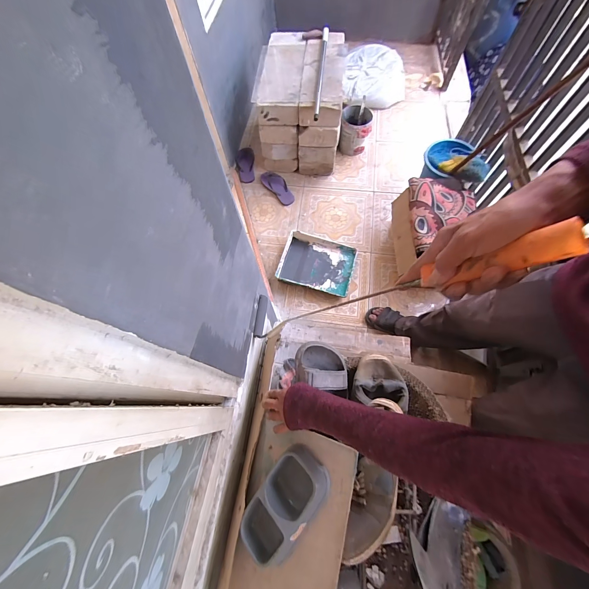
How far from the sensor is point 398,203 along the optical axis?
1.36m

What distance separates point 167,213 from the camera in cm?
26.0

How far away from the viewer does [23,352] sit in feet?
0.50

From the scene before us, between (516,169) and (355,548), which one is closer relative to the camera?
(355,548)

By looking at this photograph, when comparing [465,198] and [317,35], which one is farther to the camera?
[317,35]

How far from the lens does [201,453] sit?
1.609 ft

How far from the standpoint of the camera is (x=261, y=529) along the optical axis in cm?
52.2

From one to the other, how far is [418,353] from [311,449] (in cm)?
85.9

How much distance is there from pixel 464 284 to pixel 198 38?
4.822ft

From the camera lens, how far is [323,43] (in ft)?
4.74

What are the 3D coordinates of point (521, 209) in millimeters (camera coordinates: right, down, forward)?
(203, -76, 247)

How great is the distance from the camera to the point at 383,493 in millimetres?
496

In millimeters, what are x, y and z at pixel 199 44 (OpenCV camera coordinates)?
(-395, -1034, 1145)

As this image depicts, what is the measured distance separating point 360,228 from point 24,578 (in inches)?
59.57

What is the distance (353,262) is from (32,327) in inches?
52.60

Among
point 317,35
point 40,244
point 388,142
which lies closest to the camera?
point 40,244

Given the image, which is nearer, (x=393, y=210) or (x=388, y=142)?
(x=393, y=210)

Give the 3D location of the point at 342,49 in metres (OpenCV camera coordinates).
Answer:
(0.249, -1.268, 1.433)

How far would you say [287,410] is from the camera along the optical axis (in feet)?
1.74

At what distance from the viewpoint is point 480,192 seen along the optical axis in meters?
1.29

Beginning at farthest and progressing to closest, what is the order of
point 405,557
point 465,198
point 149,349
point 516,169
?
1. point 465,198
2. point 516,169
3. point 405,557
4. point 149,349

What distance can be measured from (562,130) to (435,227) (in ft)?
1.53

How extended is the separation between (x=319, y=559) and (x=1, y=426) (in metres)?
0.55
